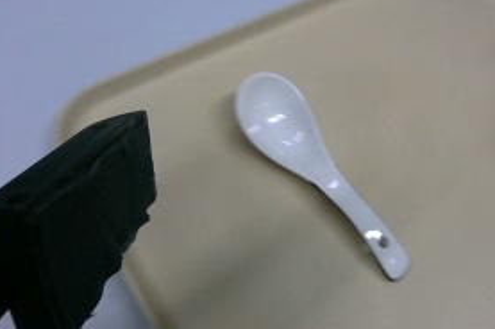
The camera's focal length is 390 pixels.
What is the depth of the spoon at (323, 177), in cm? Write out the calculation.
Actual size ~ 13.9 cm
Opposite edges: (245, 79), (402, 276)
Size in pixels = sqrt((402 - 245)**2 + (276 - 79)**2) = 252 px
Distance from the camera = focal length * actual size / size in pixels = 390 * 13.9 / 252 = 21.5 cm
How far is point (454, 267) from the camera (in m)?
0.218
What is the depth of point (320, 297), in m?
0.195
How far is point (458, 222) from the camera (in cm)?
23.3
